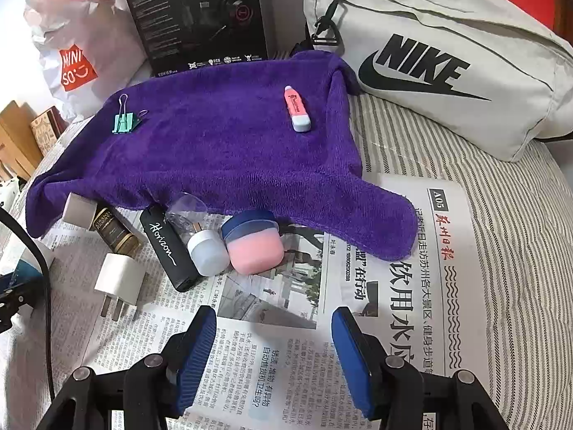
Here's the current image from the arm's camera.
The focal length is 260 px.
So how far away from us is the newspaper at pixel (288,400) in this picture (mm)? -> 118 mm
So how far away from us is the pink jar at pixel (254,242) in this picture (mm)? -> 152 mm
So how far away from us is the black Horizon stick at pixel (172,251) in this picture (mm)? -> 163 mm
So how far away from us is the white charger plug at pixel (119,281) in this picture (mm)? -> 143 mm
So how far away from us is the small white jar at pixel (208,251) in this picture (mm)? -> 150 mm
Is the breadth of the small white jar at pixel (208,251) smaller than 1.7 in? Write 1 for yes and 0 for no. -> 1
